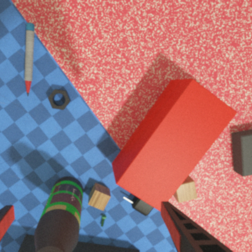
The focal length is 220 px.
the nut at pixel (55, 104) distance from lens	288 mm
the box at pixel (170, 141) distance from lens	259 mm
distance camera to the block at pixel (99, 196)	308 mm
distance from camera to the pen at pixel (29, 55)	274 mm
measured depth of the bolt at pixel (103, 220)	336 mm
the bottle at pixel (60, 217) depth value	222 mm
